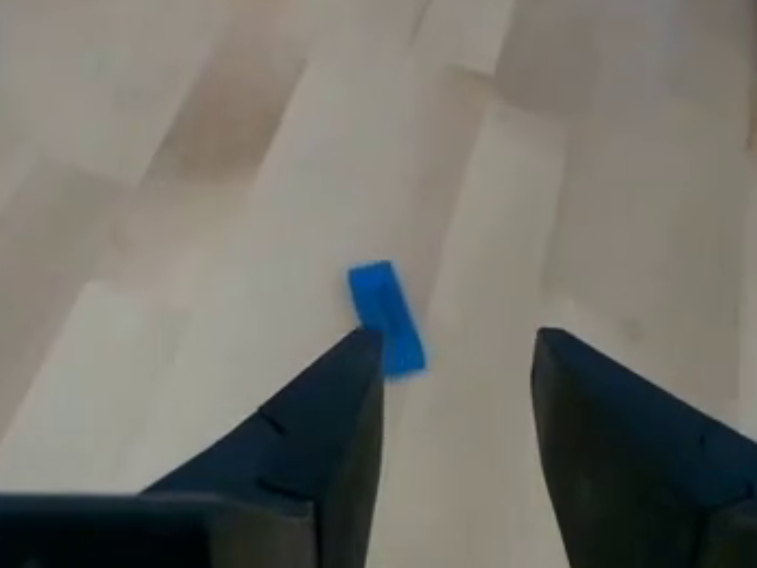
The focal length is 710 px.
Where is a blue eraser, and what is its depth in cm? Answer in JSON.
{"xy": [378, 298], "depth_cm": 30.4}
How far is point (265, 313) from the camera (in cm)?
29.8
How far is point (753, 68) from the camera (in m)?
0.402
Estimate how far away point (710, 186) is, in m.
0.360
